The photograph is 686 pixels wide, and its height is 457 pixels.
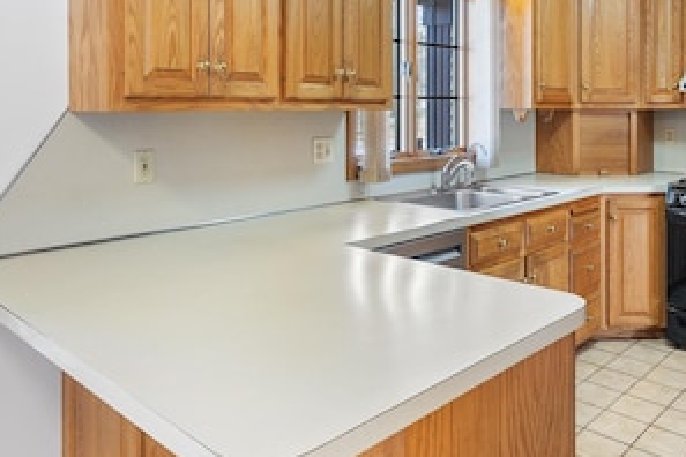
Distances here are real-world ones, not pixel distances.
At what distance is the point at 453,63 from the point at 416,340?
8.43ft

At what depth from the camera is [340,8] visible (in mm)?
2240

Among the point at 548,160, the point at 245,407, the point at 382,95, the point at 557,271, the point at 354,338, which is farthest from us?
the point at 548,160

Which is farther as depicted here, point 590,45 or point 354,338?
point 590,45

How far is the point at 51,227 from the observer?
206 cm

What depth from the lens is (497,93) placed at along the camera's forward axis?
3.38m

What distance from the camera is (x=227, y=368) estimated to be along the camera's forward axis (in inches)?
43.1

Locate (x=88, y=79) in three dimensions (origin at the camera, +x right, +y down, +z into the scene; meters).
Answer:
(-0.73, -0.45, 1.92)

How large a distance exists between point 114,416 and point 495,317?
1.04m

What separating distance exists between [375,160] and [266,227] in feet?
2.30

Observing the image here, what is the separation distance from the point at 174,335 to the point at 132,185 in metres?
1.06

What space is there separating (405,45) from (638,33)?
148 cm

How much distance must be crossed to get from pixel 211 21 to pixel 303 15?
35cm

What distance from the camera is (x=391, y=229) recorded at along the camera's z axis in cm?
220

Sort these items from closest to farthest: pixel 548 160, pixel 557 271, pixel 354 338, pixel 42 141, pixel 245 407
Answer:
pixel 245 407, pixel 354 338, pixel 42 141, pixel 557 271, pixel 548 160

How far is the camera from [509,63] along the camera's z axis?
3.36 meters

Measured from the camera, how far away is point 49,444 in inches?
85.0

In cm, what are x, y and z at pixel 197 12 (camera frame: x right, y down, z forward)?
(-43, -66, 189)

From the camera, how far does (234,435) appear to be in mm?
884

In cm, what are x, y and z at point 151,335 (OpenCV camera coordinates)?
(-34, 19, 127)

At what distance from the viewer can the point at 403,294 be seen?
4.70ft

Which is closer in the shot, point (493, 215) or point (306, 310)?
point (306, 310)

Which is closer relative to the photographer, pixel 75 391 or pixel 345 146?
pixel 75 391
